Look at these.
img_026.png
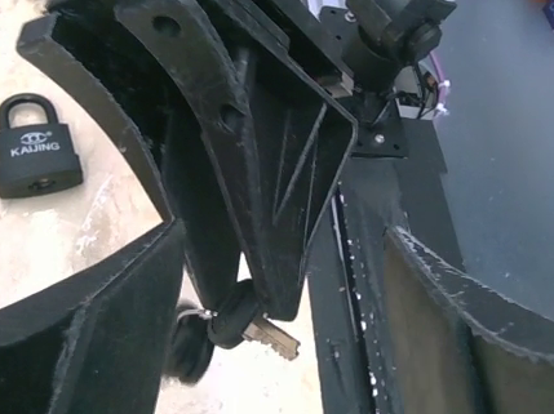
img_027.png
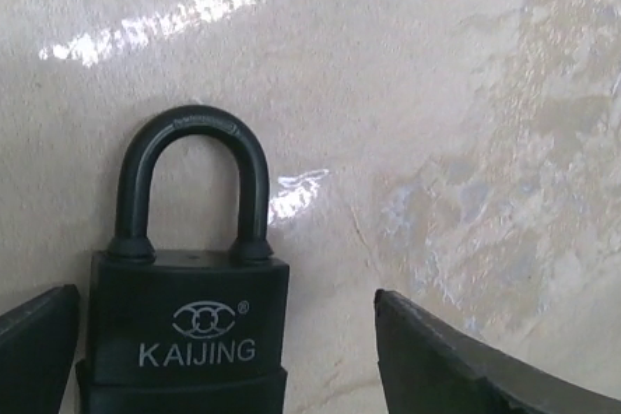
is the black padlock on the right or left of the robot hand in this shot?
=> left
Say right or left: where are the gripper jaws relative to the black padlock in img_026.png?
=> right
